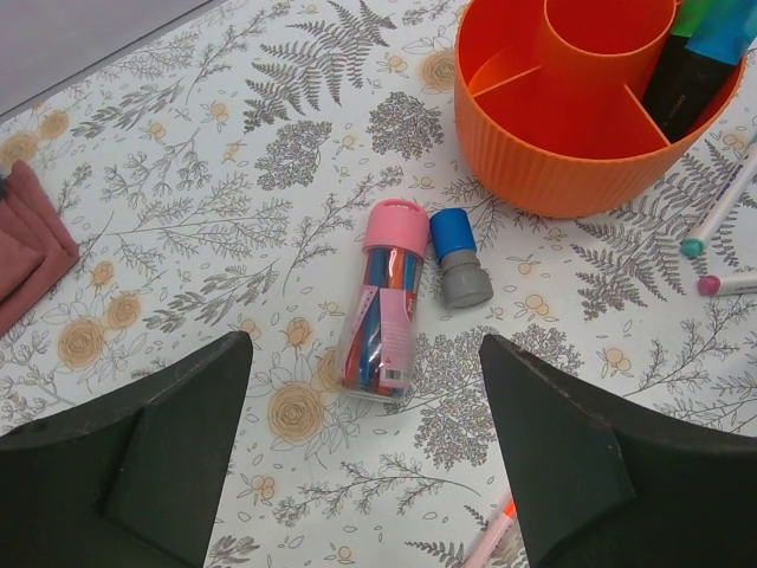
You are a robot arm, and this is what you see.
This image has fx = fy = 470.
To bring the blue cap at (451,225) within the gripper's grasp, should the gripper travel toward the camera image's left side? No.
To drop the orange cup out of the shot soonest, which way should the camera pan, left or right? Left.
A horizontal line sweeps down the photo from the top edge. Which of the blue cap at (451,225) or the orange cup does it touch first? The orange cup.
